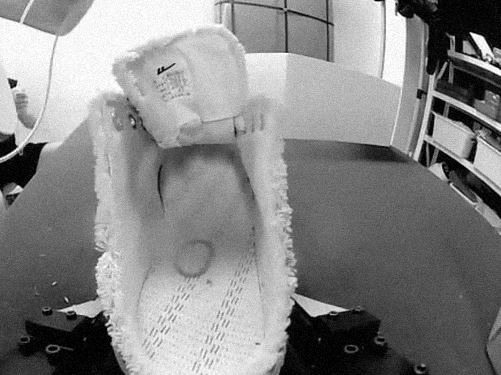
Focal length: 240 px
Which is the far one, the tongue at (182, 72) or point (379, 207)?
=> point (379, 207)
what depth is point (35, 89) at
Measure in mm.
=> 1013
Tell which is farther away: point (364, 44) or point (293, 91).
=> point (364, 44)
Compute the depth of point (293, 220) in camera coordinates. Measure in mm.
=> 198
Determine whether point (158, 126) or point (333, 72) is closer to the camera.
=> point (158, 126)
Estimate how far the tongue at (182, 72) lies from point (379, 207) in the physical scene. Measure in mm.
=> 221
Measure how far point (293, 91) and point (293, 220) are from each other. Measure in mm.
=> 241
